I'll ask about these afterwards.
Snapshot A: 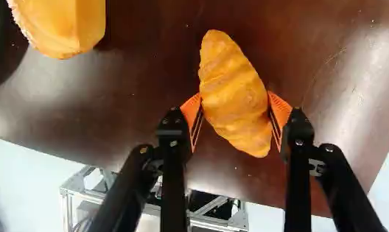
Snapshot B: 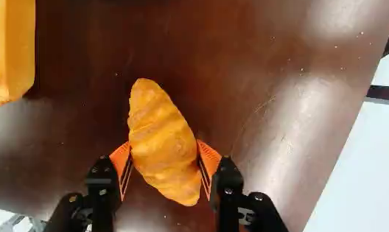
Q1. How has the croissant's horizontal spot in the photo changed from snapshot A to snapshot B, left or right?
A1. Left.

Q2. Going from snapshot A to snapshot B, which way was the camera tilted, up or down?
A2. Up.

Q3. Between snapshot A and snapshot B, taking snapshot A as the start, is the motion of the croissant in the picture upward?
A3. No.

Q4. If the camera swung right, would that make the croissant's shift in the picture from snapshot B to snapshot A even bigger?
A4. No.

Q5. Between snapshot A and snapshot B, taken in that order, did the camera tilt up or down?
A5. Up.

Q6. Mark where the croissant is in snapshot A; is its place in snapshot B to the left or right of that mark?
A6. Left.

